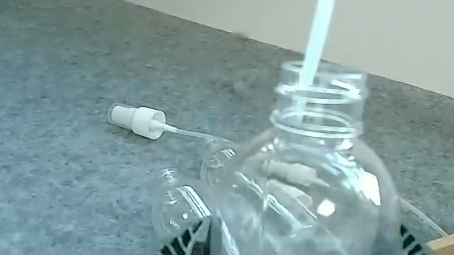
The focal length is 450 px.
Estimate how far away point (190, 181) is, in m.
0.320
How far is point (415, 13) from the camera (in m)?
0.426
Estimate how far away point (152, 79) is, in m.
0.425
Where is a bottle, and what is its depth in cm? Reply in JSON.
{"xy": [305, 230], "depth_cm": 10.7}
